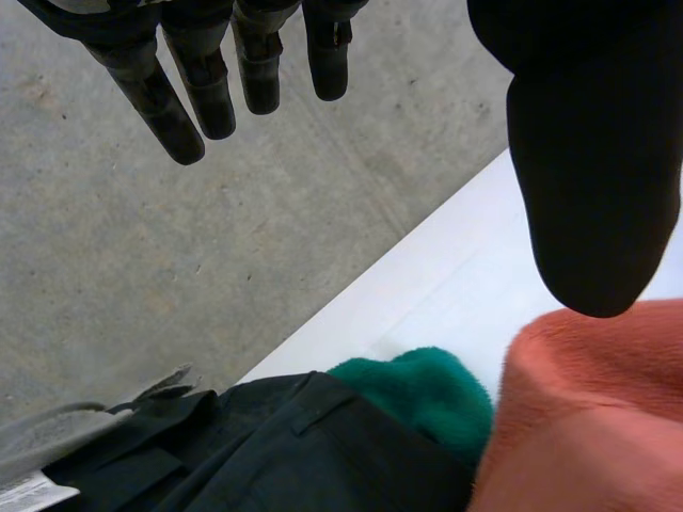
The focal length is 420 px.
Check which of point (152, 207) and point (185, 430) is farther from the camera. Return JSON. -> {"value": "point (152, 207)"}
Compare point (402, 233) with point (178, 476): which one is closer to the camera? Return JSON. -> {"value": "point (178, 476)"}
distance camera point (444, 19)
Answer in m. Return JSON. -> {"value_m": 0.586}
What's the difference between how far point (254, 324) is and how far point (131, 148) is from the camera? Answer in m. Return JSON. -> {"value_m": 0.082}
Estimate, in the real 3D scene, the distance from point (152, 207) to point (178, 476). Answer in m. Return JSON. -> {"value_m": 0.327}
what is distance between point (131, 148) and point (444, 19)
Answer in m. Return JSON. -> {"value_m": 0.453}
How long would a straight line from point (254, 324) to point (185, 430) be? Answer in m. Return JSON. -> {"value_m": 0.248}
